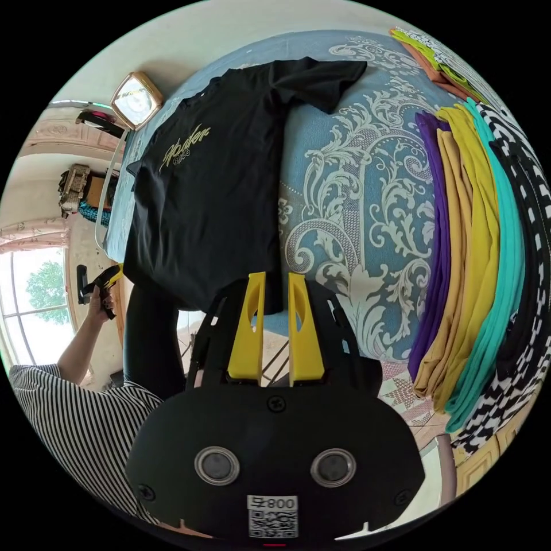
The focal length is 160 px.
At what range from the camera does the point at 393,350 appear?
22.0 cm

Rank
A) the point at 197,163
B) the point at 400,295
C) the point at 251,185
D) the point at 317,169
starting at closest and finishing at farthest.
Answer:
the point at 400,295 → the point at 317,169 → the point at 251,185 → the point at 197,163

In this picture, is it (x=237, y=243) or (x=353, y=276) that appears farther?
(x=237, y=243)

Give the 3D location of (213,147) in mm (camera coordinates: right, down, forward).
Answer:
(-183, -380, 348)

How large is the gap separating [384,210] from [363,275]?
0.377ft

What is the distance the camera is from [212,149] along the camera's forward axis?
1.151 feet

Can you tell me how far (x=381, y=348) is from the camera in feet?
0.746

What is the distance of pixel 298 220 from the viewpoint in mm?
277

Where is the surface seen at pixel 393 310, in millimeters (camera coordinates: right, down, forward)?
(187, 50, 217)

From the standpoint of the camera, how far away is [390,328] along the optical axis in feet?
0.717

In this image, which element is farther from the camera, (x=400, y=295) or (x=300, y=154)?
(x=300, y=154)

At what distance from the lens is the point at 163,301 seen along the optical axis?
0.547 metres

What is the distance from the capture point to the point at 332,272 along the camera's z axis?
25.6 centimetres

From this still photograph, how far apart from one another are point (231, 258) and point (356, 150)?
327 mm

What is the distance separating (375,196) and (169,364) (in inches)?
30.34

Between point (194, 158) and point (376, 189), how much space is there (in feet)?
1.694

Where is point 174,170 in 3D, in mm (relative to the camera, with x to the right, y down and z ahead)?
(-376, -398, 432)

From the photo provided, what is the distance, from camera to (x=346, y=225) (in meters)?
0.243

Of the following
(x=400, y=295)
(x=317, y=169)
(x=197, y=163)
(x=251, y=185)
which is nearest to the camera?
(x=400, y=295)

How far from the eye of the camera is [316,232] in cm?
26.5

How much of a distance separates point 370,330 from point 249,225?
291 millimetres

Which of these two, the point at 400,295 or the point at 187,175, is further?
the point at 187,175

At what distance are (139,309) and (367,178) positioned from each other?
812 millimetres
